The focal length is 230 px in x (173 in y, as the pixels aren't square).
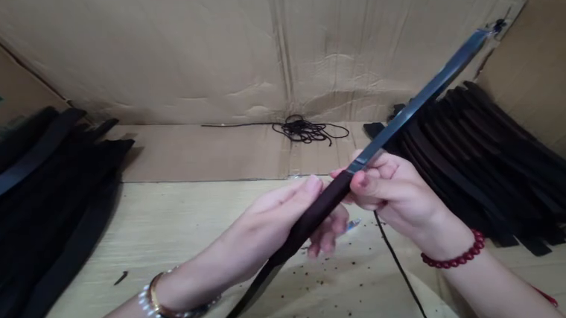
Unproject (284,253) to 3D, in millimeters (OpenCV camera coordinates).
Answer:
(2, 99, 187)

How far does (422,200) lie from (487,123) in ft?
1.125

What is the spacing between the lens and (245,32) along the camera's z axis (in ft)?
1.454

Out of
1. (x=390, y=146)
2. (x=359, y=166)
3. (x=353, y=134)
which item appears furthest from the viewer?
(x=353, y=134)

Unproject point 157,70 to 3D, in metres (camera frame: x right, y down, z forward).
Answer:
(-0.239, -0.234, 0.543)

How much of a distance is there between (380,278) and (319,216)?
9.06 inches

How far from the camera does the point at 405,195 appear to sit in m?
0.159

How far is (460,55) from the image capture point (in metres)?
0.131

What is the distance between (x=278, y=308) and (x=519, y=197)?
0.377 metres

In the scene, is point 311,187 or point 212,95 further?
point 212,95

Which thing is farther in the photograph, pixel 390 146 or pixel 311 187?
pixel 390 146

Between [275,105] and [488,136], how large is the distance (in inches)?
17.52

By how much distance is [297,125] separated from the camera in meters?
0.589

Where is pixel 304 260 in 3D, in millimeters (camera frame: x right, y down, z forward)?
(32, 193, 332)

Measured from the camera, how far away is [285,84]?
0.520 metres

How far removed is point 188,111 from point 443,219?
0.604m

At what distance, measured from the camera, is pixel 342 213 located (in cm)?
18.4

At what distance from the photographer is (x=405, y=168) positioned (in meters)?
0.182

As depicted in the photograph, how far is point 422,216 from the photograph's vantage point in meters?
0.164

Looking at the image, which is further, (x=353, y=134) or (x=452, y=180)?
(x=353, y=134)

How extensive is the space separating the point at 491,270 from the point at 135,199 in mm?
523

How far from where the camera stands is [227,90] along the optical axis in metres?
0.555

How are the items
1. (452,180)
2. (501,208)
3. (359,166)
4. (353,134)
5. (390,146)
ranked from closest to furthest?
(359,166)
(501,208)
(452,180)
(390,146)
(353,134)
